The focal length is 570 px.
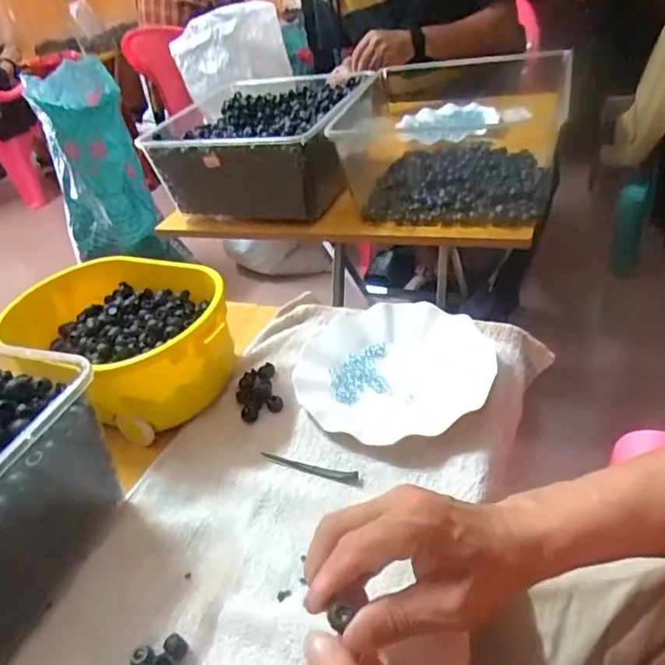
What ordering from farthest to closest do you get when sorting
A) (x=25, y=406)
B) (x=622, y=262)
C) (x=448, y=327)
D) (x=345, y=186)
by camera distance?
(x=622, y=262), (x=345, y=186), (x=448, y=327), (x=25, y=406)

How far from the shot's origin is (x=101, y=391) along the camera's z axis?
0.489 metres

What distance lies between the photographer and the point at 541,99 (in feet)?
3.781

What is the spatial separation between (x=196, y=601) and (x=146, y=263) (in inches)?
13.97

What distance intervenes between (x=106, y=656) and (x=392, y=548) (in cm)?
21.9

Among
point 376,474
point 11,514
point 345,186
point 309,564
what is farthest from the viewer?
point 345,186

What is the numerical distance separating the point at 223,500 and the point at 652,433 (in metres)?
0.356

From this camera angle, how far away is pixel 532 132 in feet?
3.882

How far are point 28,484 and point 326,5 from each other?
1.354 metres

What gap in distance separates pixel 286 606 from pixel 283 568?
0.028 metres

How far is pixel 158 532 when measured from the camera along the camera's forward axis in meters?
0.453

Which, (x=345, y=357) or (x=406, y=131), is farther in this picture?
(x=406, y=131)

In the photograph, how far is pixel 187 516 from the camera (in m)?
0.460

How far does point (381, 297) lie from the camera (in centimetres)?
146.4

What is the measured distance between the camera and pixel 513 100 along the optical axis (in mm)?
1181

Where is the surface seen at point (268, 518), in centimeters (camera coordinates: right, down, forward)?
(-5.0, 14.6, 44.8)

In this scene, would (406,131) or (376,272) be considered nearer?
(406,131)

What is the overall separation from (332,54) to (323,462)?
4.542 ft

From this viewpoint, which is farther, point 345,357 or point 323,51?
point 323,51

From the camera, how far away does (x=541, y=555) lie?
0.332 m

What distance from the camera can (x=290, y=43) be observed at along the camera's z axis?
66.57 inches

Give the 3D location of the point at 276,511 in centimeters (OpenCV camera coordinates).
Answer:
(-4.5, 14.1, 45.1)

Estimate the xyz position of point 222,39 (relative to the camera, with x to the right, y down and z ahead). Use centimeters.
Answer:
(-26.7, -71.1, 138.4)
